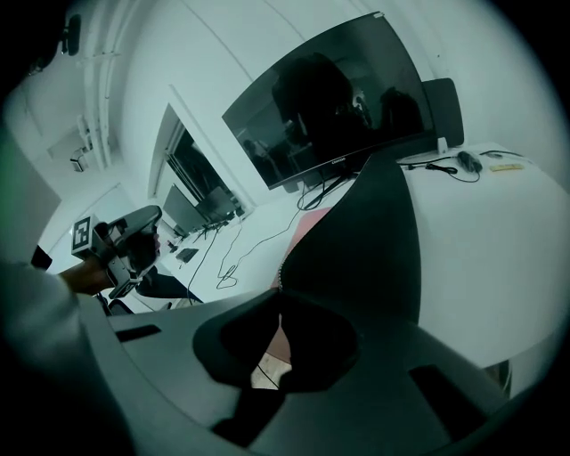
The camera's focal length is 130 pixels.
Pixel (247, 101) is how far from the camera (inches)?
About 13.8 in.
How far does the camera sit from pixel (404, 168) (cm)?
I'd say 34.3 cm.
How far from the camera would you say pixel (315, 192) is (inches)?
I'd say 21.8 in.
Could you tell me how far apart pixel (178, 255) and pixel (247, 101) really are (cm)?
About 126.6 cm, straight-line.
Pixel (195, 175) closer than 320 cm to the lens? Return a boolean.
True
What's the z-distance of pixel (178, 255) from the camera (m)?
Somewhere near 1.017 m.
